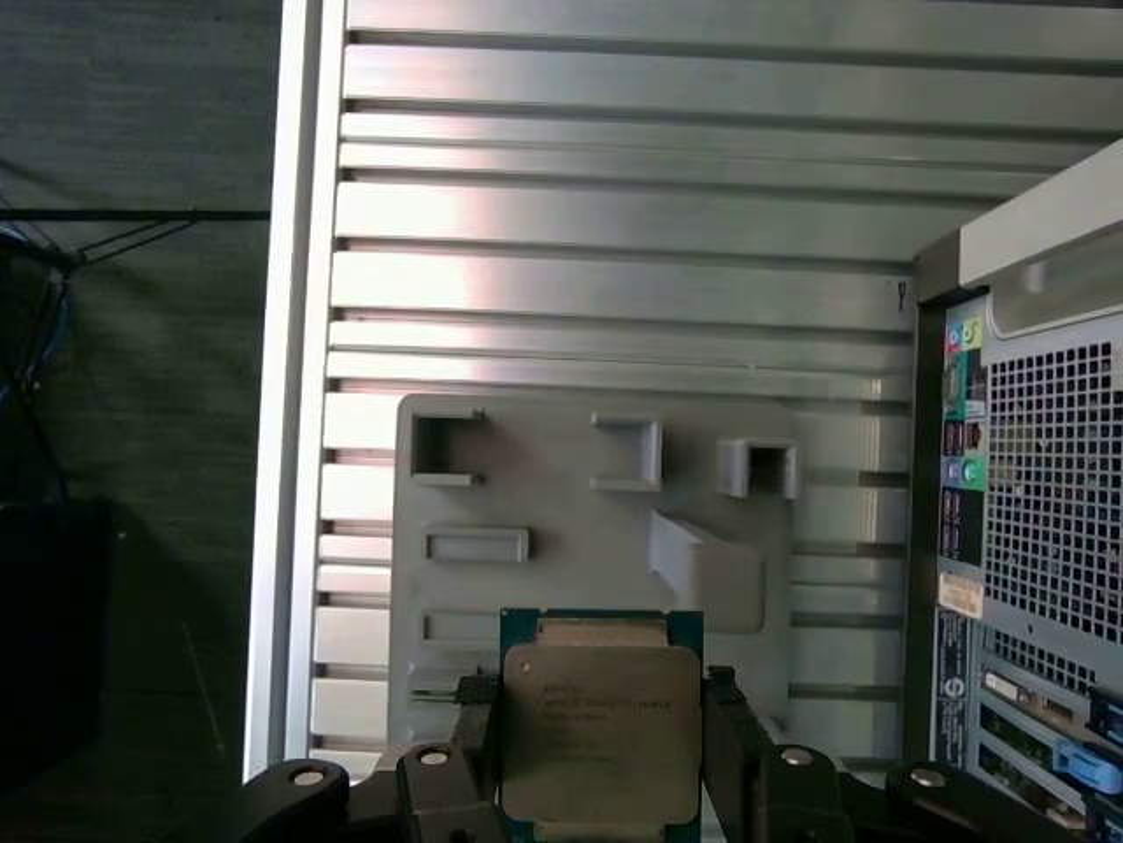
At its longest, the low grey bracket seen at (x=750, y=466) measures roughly 4.3 centimeters.
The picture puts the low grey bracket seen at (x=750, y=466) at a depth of 37.3 centimeters.
